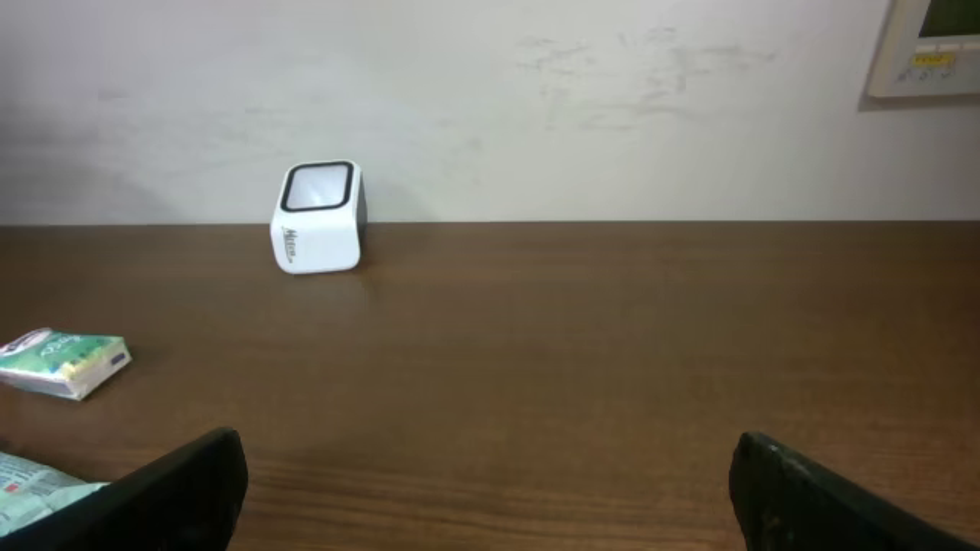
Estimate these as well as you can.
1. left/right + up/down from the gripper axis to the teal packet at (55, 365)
left by 31.9 centimetres, then down by 14.1 centimetres
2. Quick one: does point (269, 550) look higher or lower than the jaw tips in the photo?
lower
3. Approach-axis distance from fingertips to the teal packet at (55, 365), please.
22.8 centimetres
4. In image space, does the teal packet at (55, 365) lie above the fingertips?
yes
